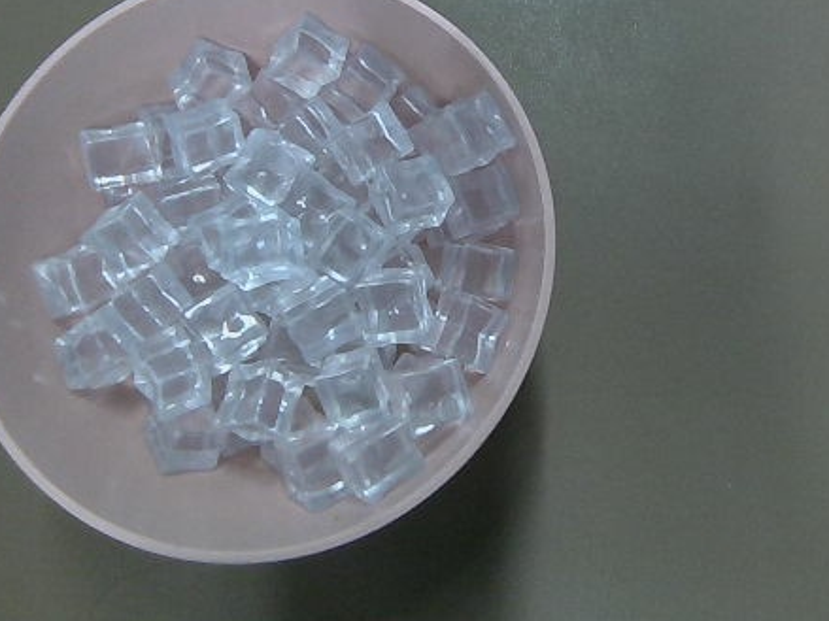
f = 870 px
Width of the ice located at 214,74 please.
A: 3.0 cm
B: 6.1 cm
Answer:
A
